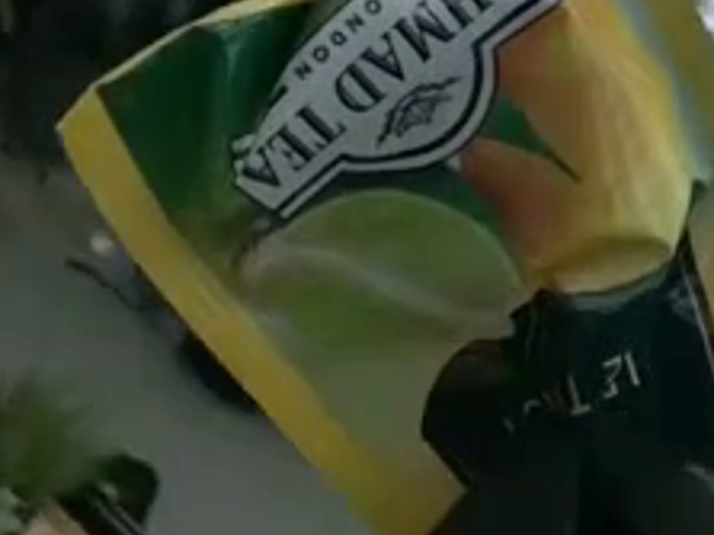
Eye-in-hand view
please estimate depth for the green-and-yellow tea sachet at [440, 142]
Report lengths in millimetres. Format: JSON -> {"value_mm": 103}
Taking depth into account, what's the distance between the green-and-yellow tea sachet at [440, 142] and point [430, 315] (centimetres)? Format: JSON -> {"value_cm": 1.7}
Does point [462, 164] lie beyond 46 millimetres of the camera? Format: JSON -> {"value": true}
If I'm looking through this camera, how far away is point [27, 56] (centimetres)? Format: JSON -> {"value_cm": 451.3}
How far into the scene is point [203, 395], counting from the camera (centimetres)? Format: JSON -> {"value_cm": 374.6}
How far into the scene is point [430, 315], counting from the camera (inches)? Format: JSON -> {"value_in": 4.2}
